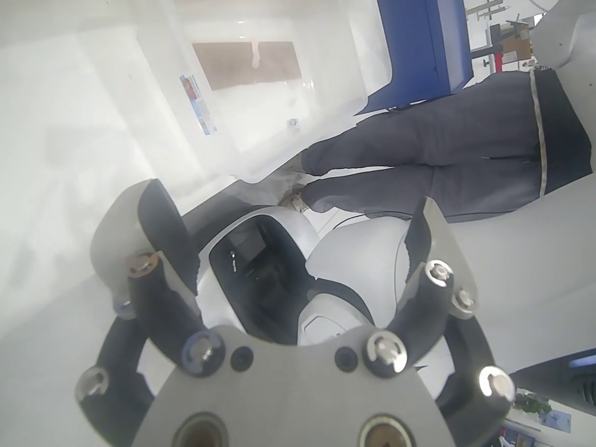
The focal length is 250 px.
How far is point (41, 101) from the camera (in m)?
0.20
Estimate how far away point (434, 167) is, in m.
0.79
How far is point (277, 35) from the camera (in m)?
0.41
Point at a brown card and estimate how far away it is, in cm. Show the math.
Pixel: (228, 64)
Opposite edges: (244, 41), (250, 84)
Span in pixels = √((250 - 244)² + (84 - 41)²) = 43 px
Actual span ≈ 6.3 cm
Depth = focal length · actual span / span in pixels = 250 · 6.3 / 43 = 36.6 cm
